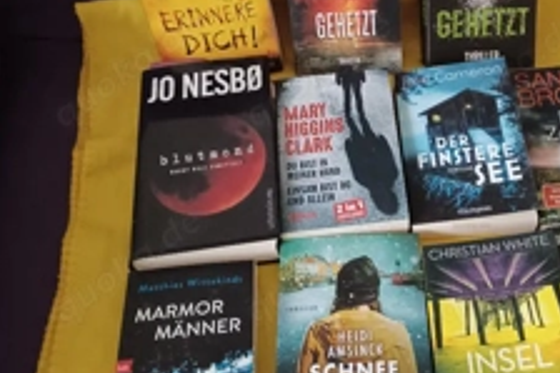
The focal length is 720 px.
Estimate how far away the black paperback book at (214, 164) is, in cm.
72.9
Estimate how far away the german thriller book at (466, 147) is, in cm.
74.3
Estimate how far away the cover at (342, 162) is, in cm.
73.5
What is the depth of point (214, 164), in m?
0.713
